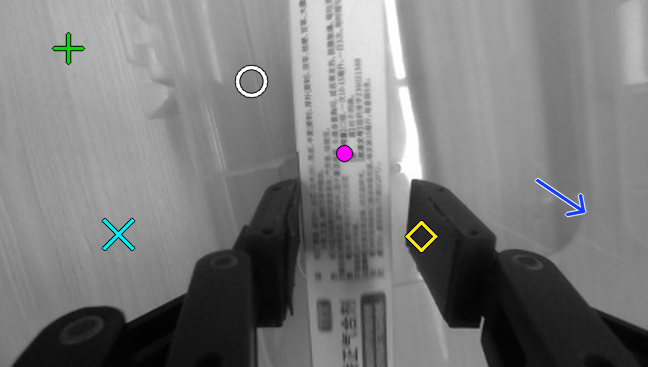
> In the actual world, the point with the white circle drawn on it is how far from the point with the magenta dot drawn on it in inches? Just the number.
4.4
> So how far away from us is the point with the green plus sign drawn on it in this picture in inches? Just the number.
7.2
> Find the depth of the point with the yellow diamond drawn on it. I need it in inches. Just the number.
3.7
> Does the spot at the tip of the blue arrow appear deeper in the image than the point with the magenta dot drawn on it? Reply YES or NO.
YES.
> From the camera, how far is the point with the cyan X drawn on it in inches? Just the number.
7.9
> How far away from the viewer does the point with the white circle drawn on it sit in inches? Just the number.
7.4
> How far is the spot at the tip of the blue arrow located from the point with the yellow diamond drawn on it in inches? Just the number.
6.9
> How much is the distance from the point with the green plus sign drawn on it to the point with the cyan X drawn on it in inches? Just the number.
4.3
